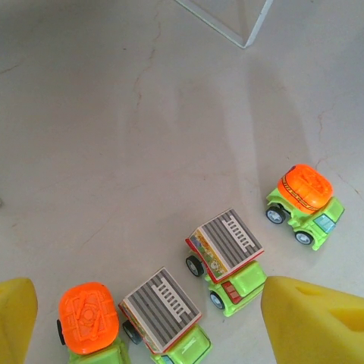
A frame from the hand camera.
> Which way, up or down in its own camera frame, should the end effector shift to point directly at the grey ribbed-topped green truck located at (162,309)?
down
> Project the fingertip-to-grey ribbed-topped green truck located at (162,309) vector onto the approach axis: how long is it in inches? Just the number.
1.1
> Specify the displacement of the fingertips to the orange-topped green truck located at (88,318), resolved along the gripper's left-right, up-down and forward-back axes. Give it in inches. Just the number. Count right and up and forward as positive.
(-1.0, -1.6, 0.9)
> Which direction and how far sideways to align the fingertips with the grey ribbed-topped green truck located at (162,309) in inches? Just the number. Use signs: + is right.
0.3
